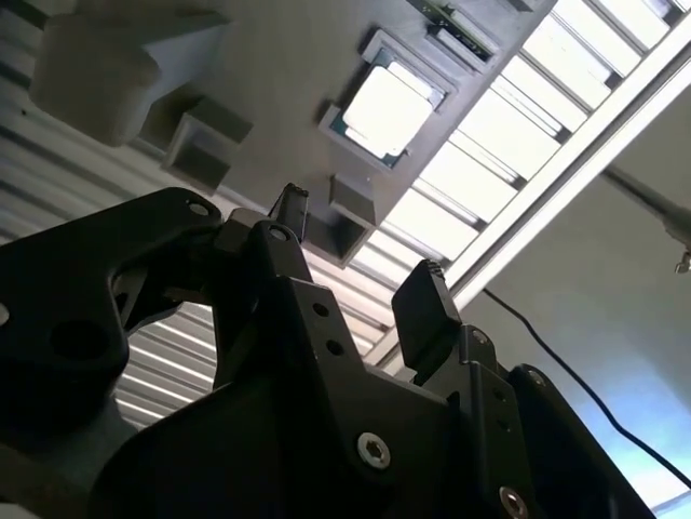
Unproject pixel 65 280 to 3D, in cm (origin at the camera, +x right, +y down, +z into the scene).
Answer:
(-4.5, 0.4, 6.9)

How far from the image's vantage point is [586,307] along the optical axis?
143.6 cm

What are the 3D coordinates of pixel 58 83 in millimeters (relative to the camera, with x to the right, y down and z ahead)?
(-83, -51, 123)

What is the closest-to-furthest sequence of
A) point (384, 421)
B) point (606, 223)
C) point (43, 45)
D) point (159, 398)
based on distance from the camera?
point (384, 421) < point (43, 45) < point (159, 398) < point (606, 223)

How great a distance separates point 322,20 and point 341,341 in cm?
21.4

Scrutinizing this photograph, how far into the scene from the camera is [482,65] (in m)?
0.226

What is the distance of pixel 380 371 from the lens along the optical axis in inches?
3.33

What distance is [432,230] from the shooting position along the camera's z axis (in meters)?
0.316

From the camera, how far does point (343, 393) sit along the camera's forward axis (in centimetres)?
7.0

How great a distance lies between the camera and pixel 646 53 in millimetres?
252

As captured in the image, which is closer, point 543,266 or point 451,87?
point 451,87

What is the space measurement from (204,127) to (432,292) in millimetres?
161

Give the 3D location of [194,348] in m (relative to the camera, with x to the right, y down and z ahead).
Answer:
(-0.133, 0.080, 0.378)

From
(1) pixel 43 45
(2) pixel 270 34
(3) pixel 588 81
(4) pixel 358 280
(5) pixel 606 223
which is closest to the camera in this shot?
(1) pixel 43 45

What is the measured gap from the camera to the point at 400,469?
0.208 ft

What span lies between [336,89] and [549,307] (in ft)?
4.579

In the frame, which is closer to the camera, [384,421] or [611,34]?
[384,421]

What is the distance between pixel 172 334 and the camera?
368mm

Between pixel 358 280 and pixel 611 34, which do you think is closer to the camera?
pixel 611 34

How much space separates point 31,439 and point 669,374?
6.811ft

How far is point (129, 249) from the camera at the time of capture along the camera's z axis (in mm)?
82

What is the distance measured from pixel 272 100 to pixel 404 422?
0.749 feet
